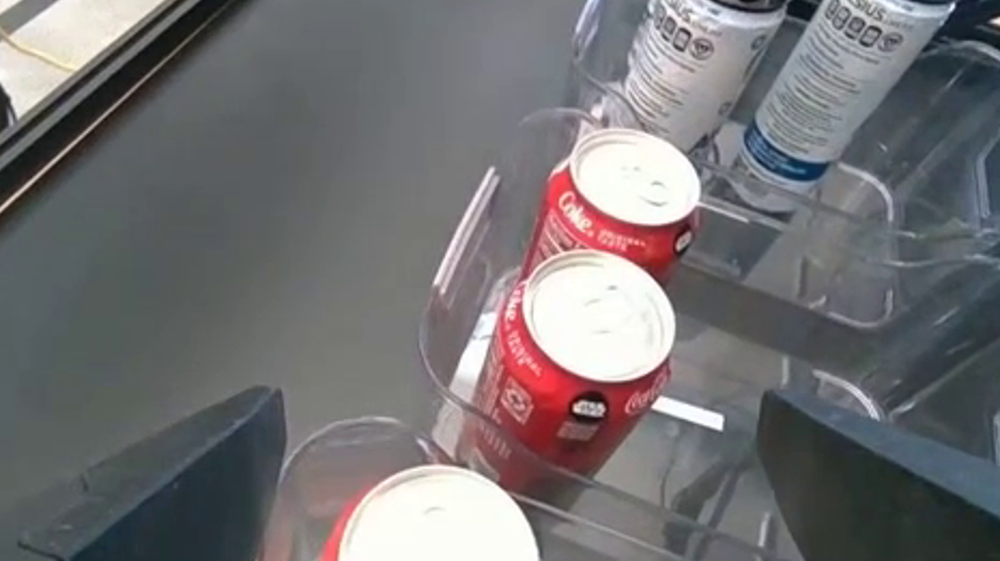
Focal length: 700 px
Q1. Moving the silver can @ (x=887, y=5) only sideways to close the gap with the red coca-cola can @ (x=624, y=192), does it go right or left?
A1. left

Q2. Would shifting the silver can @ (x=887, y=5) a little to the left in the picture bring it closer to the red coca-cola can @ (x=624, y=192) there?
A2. yes

